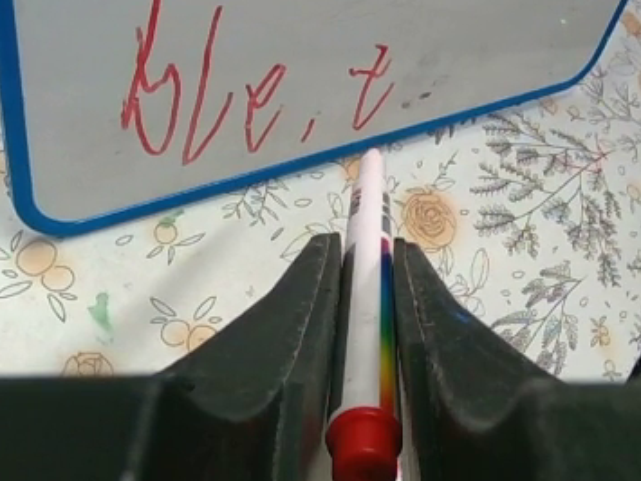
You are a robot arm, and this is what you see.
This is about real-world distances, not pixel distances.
The direct distance between the spot at 62,281 and the spot at 439,127 works out to 0.18 m.
The direct distance between the spot at 407,120 and the spot at 575,326 works out to 0.12 m.
The direct distance between the spot at 607,82 and the spot at 188,129 works out to 0.28 m.
In this image, the depth of the spot at 407,120 is roughly 0.31 m.
